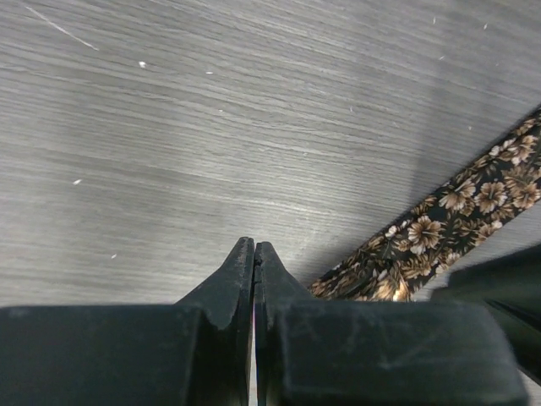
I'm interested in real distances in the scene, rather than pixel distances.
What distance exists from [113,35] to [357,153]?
6.23 inches

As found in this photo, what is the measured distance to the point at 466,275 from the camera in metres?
0.224

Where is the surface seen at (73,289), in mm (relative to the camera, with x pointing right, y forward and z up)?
(-109, 197, -48)

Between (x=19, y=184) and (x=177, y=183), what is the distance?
0.263 feet

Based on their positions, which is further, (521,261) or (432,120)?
(432,120)

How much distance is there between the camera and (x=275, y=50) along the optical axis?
0.710 feet

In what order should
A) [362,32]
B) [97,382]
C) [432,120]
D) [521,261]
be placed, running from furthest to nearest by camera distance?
[432,120] > [362,32] > [521,261] > [97,382]

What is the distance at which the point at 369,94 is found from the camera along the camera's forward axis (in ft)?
0.781

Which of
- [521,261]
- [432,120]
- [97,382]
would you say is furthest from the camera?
[432,120]

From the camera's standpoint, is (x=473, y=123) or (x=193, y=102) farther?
(x=473, y=123)

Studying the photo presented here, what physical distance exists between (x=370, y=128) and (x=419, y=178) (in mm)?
52

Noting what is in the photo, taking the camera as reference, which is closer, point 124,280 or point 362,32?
point 124,280

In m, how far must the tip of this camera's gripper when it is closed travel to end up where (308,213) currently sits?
0.092

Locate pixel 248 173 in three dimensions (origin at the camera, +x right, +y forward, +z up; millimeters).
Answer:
(-14, 220, 18)

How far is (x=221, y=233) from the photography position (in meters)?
0.219

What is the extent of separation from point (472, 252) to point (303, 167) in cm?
15.2

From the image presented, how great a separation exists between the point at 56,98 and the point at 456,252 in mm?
271

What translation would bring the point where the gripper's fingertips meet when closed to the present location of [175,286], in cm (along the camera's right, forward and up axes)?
(-4.9, 6.5, -3.1)

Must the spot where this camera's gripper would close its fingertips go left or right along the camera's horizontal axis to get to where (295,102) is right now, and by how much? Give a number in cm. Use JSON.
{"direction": "right", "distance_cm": 2.3}

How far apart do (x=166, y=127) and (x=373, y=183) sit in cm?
13.7

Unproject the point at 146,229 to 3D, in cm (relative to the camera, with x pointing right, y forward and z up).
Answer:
(-7.1, 20.6, -1.5)

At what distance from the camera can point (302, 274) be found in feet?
0.781

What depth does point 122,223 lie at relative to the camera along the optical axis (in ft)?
0.661

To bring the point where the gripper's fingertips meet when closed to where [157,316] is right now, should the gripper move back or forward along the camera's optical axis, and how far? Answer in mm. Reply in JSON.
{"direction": "back", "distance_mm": 116}

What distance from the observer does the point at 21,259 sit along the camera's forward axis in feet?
0.617

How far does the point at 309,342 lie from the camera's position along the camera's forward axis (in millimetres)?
32

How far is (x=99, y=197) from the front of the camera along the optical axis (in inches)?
7.72
